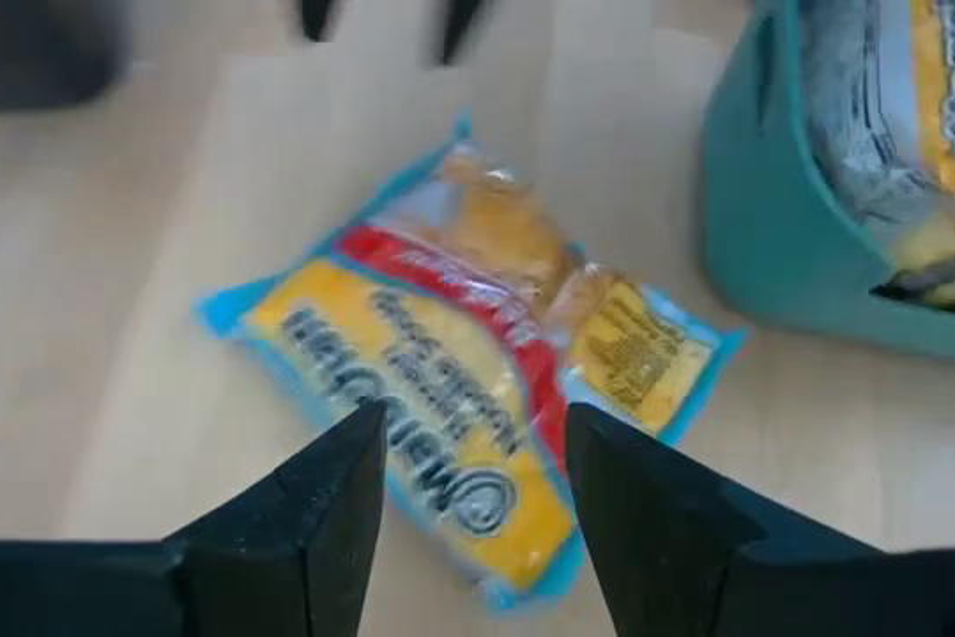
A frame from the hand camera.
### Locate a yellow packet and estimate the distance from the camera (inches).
<469, 381>, 7 inches

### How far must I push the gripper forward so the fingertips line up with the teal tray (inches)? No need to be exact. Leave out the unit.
3

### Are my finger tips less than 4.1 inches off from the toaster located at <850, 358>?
Not in frame

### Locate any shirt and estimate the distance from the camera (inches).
No shirt in this image

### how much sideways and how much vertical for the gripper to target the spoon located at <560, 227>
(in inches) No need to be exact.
No spoon in view

